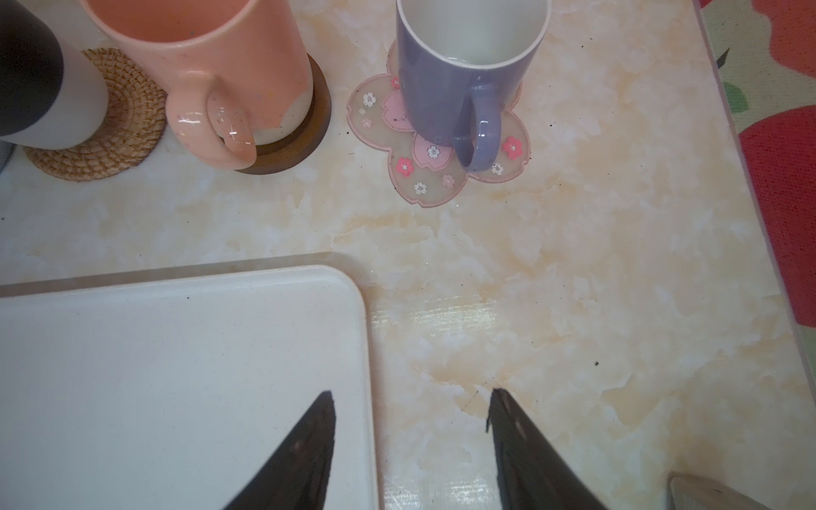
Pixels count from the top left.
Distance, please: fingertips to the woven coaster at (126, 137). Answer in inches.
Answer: 11.4 inches.
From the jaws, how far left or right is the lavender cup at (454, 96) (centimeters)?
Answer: 2.5 centimeters right.
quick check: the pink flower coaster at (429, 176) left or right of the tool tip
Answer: Right.
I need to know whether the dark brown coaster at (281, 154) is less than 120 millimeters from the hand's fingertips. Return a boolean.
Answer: False
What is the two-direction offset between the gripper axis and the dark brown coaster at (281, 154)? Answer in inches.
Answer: 3.9 inches left, 1.9 inches up.
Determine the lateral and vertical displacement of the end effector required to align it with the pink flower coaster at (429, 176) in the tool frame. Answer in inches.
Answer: 0.6 inches right, 1.3 inches up.
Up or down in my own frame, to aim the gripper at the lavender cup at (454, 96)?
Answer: Up.
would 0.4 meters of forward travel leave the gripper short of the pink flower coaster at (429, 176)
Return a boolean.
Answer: False
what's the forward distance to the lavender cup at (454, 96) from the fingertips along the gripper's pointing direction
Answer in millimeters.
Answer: 125 millimeters.
